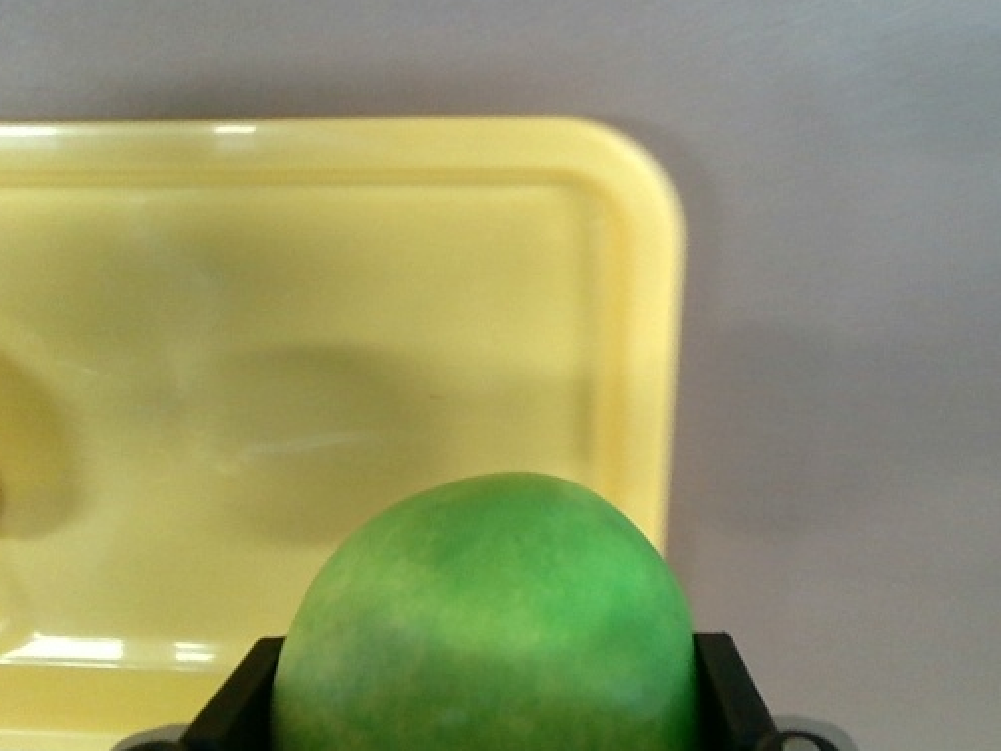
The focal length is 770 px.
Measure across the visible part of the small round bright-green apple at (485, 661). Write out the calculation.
Actual span ≈ 7.5 cm
Edge pixels: (280, 661), (692, 661)
Span in pixels = 692 - 280 = 412 px
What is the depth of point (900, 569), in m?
0.302
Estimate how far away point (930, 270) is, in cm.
25.2
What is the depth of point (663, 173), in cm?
24.5
